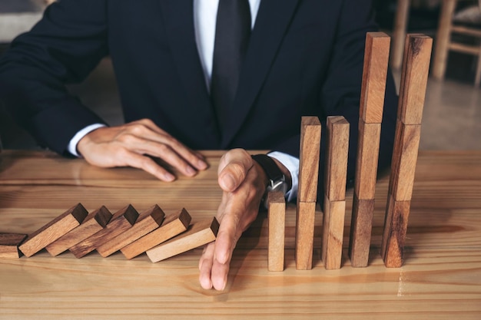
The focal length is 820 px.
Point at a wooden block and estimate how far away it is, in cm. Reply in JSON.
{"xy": [374, 77], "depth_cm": 68.8}
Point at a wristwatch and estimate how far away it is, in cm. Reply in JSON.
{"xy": [271, 175], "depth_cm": 86.9}
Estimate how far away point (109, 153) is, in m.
0.96
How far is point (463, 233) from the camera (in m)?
0.81
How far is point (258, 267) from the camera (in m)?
0.75
